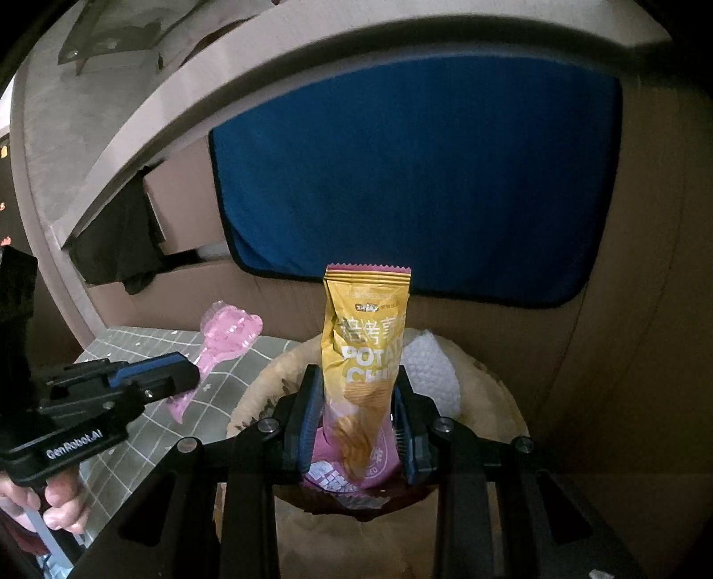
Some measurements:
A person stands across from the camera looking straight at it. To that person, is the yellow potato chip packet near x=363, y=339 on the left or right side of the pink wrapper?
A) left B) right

A) left

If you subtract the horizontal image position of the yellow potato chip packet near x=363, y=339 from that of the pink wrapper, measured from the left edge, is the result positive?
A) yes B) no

B) no

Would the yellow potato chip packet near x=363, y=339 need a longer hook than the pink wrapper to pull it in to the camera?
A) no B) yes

A) no

